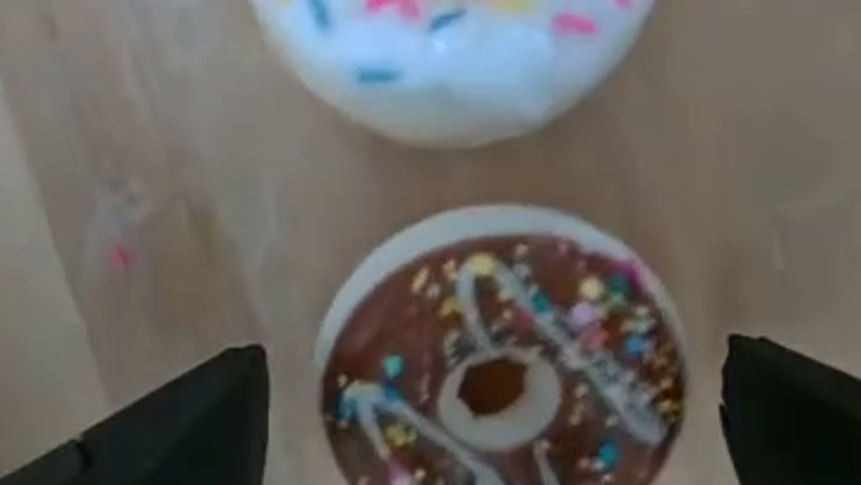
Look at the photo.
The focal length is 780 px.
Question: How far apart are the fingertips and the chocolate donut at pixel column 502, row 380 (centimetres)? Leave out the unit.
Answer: 1.3

